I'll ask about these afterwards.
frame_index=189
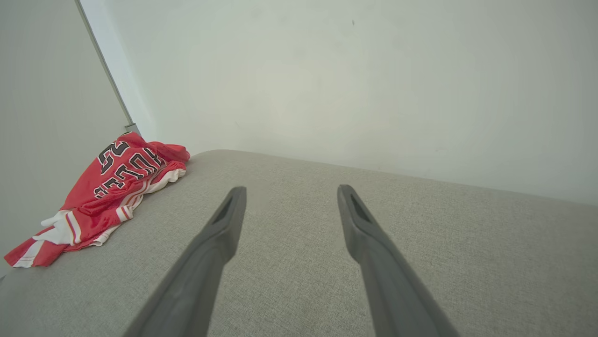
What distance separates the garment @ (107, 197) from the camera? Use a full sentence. The z-distance from the camera to the garment @ (107, 197) is 373 mm.
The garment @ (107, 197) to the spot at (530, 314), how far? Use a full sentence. The distance separating the garment @ (107, 197) and the spot at (530, 314) is roughly 551 mm.
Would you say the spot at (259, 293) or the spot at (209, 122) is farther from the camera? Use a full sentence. Comparing the spot at (259, 293) with the spot at (209, 122), the object at greater depth is the spot at (209, 122).
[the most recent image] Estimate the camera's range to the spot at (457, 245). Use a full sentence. The estimated depth of the spot at (457, 245) from the camera is 237 mm.
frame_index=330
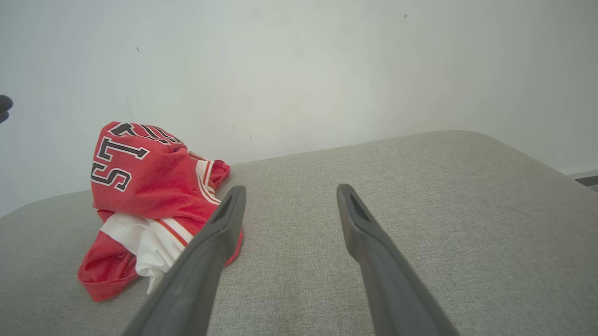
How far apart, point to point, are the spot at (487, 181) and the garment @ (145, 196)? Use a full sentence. Measured in 3D, the distance from the spot at (487, 181) to the garment @ (145, 196) is 388 mm.
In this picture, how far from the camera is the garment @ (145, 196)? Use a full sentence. The estimated depth of the garment @ (145, 196) from the camera is 224 mm.
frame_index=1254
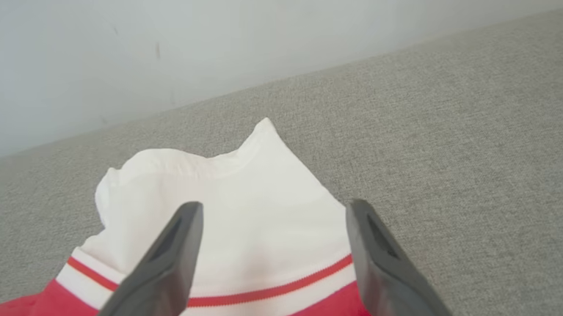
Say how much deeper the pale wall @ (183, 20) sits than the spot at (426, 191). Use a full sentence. With the spot at (426, 191) set to zero depth, the pale wall @ (183, 20) sits at 236 mm.
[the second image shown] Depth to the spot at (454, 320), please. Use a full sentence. The distance between the lens and the spot at (454, 320) is 157 mm.
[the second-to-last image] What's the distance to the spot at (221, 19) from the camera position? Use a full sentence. The spot at (221, 19) appears at a camera distance of 450 mm.
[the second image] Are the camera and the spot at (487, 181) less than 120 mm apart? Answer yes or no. No.
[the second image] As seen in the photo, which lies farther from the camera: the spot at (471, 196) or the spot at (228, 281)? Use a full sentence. Comparing the spot at (228, 281) and the spot at (471, 196), the more distant object is the spot at (471, 196).
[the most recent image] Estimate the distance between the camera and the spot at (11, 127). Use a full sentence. The camera is separated from the spot at (11, 127) by 482 mm.
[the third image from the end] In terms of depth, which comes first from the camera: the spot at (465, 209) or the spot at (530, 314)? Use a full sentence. Of the two, the spot at (465, 209) and the spot at (530, 314), the one nearest the camera is the spot at (530, 314).
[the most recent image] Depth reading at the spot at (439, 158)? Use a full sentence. Looking through the camera, the spot at (439, 158) is about 185 mm away.
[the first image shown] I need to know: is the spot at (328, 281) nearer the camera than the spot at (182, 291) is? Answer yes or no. No.
